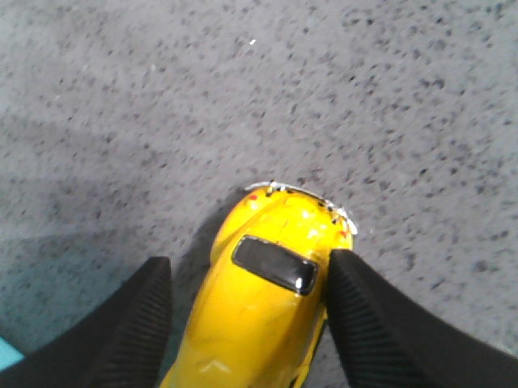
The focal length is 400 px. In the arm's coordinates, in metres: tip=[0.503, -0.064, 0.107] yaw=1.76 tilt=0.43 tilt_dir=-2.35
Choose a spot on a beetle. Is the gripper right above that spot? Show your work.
Beetle: pixel (266, 316)
Going straight down, the gripper lands at: (257, 291)
Offset right in the image ≈ 0.005 m
Offset up in the image ≈ -0.004 m
Image right, in the arm's axes = (cos(yaw), sin(yaw)) = (cos(1.76), sin(1.76)) = (-0.188, 0.982)
Image up, in the arm's axes = (-sin(yaw), cos(yaw)) = (-0.982, -0.188)
Move = offset right × image right + offset up × image up = 0.005 × (-0.188, 0.982) + (-0.004) × (-0.982, -0.188) = (0.003, 0.006) m
New position = tip + move = (0.503, -0.064) + (0.003, 0.006) = (0.506, -0.058) m
Length of the move = √(0.003² + 0.006²) = 0.007 m
Lined up (within 0.02 m)? 0.007 < 0.02, so yes
